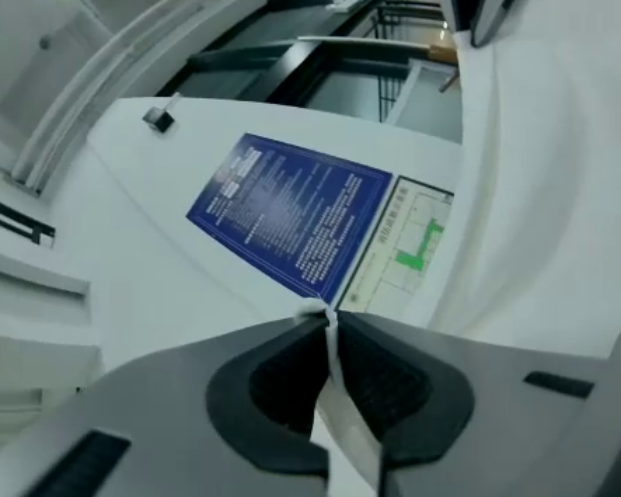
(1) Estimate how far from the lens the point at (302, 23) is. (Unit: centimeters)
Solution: 161.0 cm
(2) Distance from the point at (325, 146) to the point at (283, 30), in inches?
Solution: 99.7 in
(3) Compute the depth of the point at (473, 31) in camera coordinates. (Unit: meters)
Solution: 0.128 m
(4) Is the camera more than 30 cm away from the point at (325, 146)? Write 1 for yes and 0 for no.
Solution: 1
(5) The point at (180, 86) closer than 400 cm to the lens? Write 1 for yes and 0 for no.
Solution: 1
